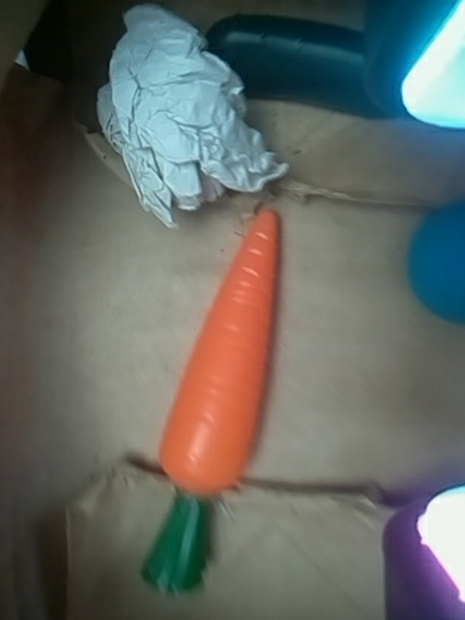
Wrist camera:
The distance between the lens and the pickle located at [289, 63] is 0.162m.
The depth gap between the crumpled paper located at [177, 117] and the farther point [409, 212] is 0.040m.
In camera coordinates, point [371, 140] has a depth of 0.173m.
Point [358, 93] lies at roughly 0.166m from the camera.
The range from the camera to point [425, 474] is 0.163m.
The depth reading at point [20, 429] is 0.165m.
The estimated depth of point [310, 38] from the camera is 0.160m.
